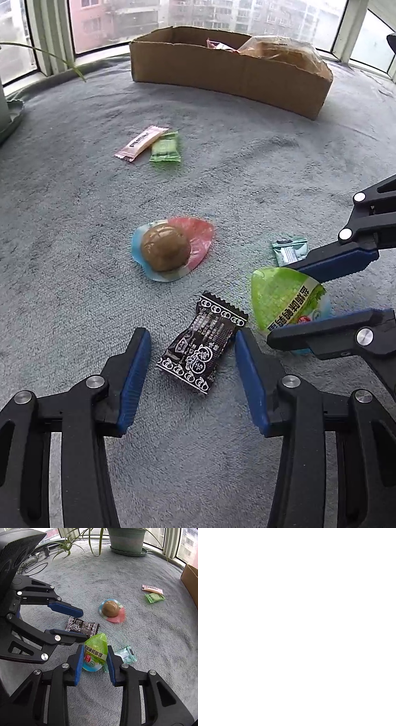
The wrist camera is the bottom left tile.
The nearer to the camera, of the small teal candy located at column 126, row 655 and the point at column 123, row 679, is the point at column 123, row 679.
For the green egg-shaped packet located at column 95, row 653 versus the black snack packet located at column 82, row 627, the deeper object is the black snack packet.
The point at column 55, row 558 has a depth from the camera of 31.8 centimeters.
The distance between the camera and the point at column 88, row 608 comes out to 16.6 centimeters.
